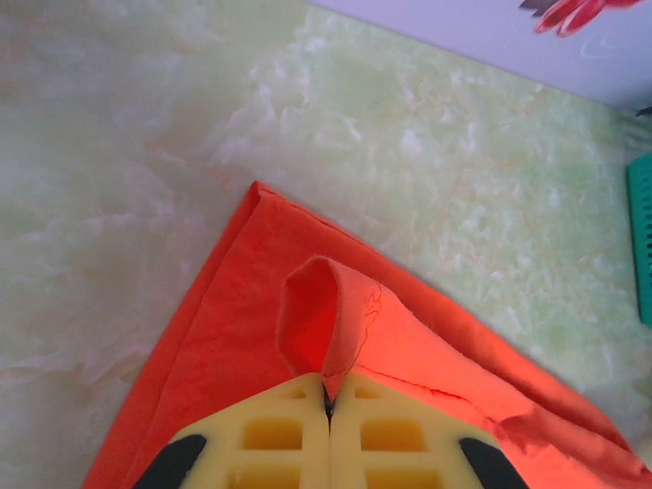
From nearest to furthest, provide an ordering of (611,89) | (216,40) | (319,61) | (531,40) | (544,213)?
(216,40)
(319,61)
(531,40)
(544,213)
(611,89)

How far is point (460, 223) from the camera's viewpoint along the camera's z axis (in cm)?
31.6

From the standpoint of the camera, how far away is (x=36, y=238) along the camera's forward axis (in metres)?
0.176

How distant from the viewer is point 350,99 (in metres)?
0.273

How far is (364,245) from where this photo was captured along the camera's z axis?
26.3 cm

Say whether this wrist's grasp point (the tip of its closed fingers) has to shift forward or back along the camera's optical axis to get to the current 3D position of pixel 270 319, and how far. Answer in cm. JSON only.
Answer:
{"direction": "forward", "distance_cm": 12.9}

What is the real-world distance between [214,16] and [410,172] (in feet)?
0.532

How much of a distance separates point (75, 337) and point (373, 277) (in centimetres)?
16.8

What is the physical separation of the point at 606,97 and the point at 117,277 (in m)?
0.510

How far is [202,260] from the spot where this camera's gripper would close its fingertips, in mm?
136

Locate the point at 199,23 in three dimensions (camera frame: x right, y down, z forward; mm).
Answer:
(-72, -125, 225)

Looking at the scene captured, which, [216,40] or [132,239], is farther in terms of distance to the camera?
[216,40]

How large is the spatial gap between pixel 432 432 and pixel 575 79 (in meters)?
0.445

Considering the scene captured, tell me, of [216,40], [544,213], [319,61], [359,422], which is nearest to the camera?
[359,422]

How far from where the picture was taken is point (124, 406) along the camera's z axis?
0.609 ft

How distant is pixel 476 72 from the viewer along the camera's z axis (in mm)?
345

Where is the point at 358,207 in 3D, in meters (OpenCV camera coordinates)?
(0.021, -0.025, 0.267)

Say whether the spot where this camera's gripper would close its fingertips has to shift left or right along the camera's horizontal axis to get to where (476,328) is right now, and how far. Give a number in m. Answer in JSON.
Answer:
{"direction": "right", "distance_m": 0.113}

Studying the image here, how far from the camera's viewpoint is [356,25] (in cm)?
28.2

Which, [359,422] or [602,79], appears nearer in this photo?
[359,422]

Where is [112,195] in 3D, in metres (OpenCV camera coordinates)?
(-0.104, -0.024, 0.194)

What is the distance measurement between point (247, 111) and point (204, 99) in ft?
0.082

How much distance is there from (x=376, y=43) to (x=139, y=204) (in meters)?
0.203

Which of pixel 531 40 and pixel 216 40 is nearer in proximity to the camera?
pixel 216 40

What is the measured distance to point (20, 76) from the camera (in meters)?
0.180

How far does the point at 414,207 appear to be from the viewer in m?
0.292

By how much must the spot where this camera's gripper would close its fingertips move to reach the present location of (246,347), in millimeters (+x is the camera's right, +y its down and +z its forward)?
(-44, 26, 119)
